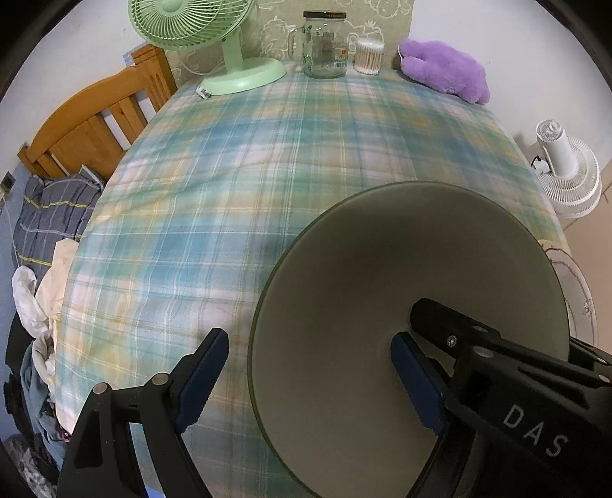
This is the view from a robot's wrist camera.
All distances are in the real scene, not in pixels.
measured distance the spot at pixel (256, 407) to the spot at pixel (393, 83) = 502 mm
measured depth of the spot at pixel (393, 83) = 323 mm
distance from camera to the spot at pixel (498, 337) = 62 mm
